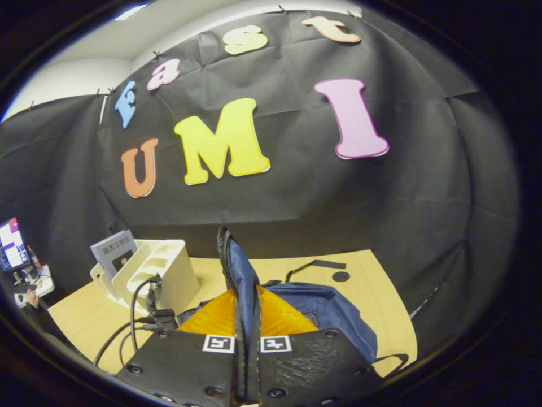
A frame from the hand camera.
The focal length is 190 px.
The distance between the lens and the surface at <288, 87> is 0.505 metres.
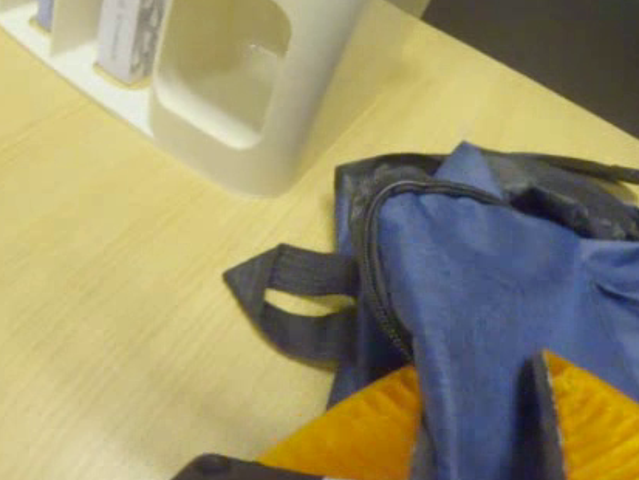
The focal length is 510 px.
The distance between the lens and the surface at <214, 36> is 0.269 metres.
